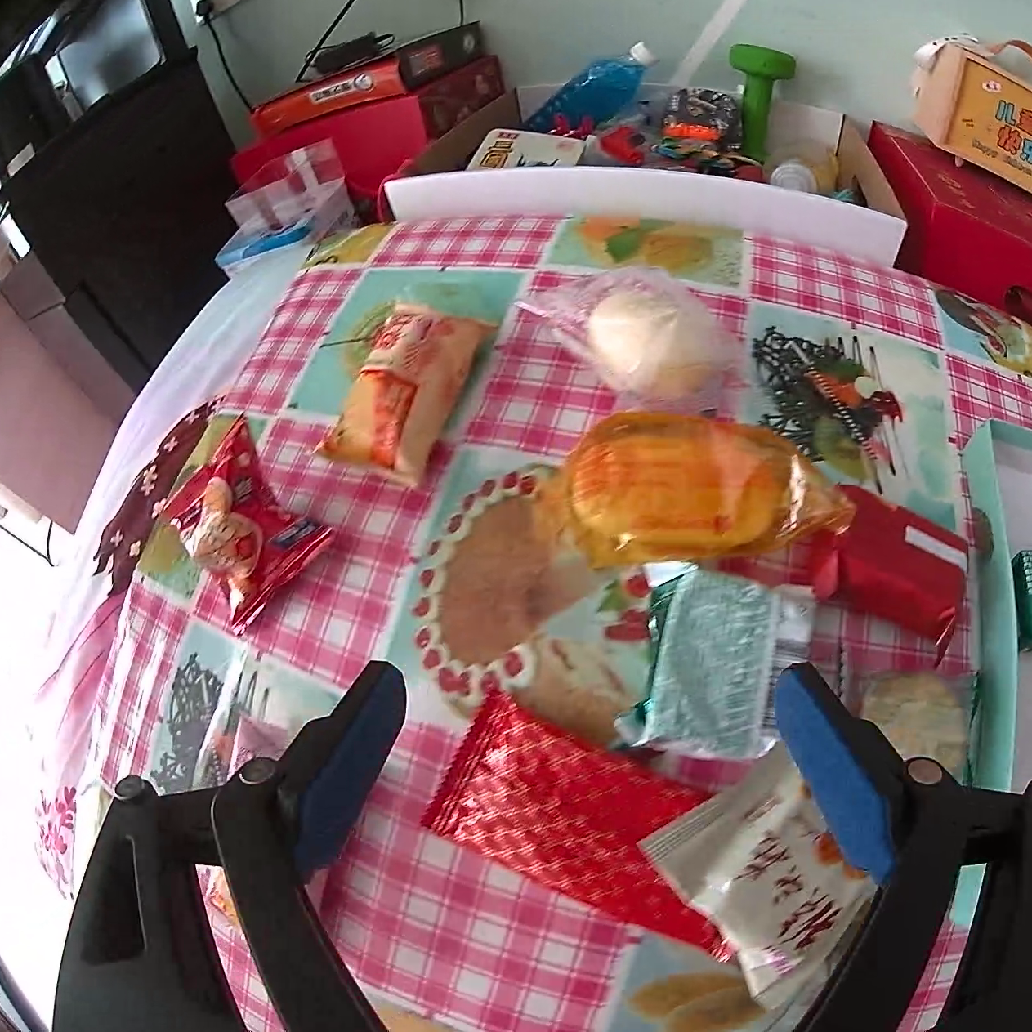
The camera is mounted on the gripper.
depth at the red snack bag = 0.172m
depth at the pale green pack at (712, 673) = 0.153m
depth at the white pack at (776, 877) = 0.118m
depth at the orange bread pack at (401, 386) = 0.204m
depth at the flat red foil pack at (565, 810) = 0.151m
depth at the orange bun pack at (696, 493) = 0.162m
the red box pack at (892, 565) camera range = 0.159m
